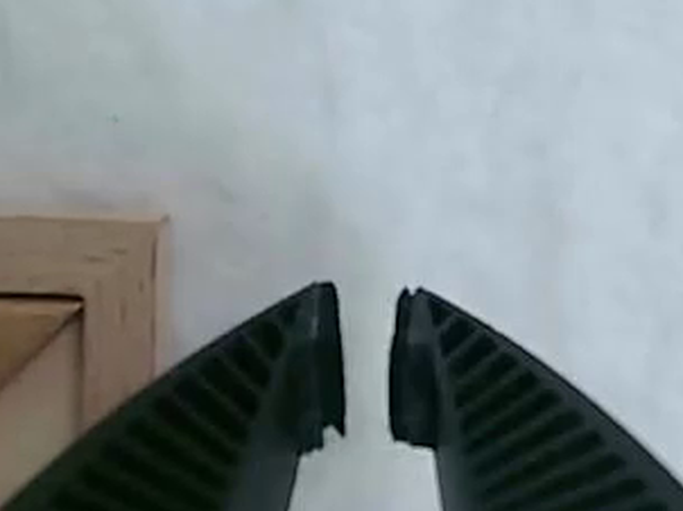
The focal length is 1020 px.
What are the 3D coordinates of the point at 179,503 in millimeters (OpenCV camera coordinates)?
(-15, 22, 96)

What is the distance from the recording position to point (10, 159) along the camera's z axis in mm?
146

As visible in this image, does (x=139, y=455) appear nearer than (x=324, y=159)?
Yes

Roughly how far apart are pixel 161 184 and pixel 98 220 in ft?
0.04

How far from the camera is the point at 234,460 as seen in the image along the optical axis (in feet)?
0.34

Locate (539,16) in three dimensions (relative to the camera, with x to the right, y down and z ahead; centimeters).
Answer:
(2.7, -3.3, 13.8)

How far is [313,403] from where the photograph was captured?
0.12m

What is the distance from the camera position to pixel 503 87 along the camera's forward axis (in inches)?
5.49

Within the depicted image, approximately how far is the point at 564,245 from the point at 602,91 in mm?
22

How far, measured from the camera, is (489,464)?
0.10 m

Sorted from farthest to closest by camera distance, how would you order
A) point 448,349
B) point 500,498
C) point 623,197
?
point 623,197 → point 448,349 → point 500,498

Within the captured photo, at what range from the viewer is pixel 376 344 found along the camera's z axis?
147mm

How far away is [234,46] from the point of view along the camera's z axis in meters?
0.14

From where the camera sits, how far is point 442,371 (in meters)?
0.12

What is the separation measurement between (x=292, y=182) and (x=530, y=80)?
0.04 metres

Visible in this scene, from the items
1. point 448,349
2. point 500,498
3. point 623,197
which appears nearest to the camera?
point 500,498

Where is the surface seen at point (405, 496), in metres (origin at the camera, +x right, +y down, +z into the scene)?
(0.009, 0.035, 0.150)

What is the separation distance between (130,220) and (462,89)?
4.9 cm

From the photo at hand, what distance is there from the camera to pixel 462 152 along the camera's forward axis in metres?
0.14

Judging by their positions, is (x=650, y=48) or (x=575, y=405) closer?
(x=575, y=405)

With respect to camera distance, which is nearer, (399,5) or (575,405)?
(575,405)

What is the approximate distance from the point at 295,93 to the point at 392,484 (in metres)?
0.06

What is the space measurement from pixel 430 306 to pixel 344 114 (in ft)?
0.10
